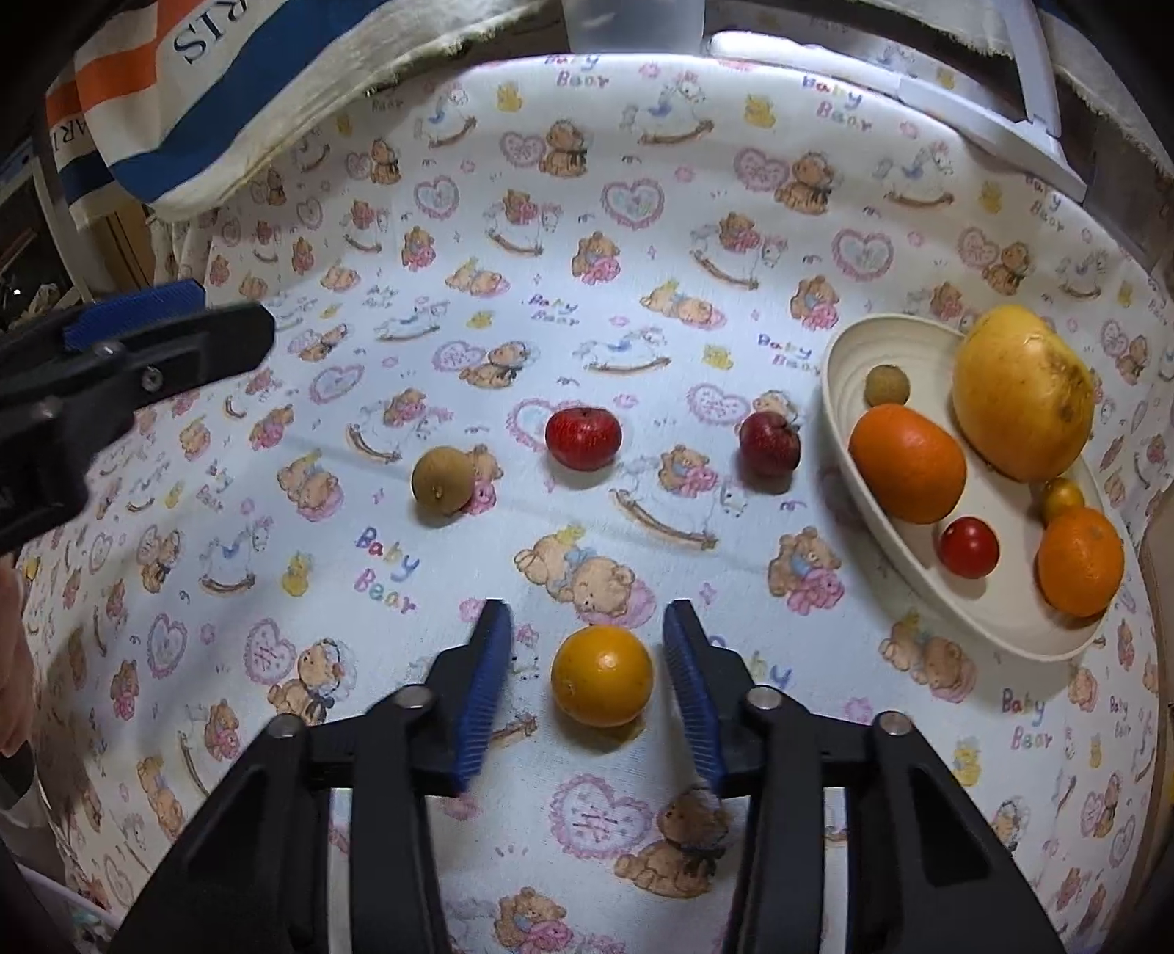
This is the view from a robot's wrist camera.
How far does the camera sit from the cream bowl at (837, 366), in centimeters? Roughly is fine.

18 centimeters.

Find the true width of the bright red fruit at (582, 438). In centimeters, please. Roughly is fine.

3 centimeters.

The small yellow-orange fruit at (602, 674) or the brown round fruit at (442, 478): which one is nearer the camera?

The small yellow-orange fruit.

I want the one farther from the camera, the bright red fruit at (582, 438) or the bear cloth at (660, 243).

The bear cloth.

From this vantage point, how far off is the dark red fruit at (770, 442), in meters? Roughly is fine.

0.15 meters.

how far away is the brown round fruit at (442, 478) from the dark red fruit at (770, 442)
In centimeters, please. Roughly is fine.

12 centimeters.

